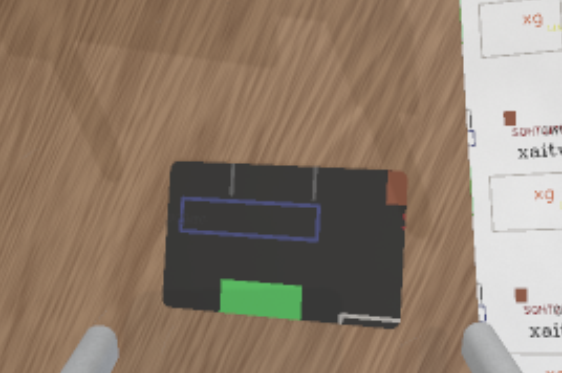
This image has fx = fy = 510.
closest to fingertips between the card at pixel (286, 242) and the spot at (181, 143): the card at pixel (286, 242)
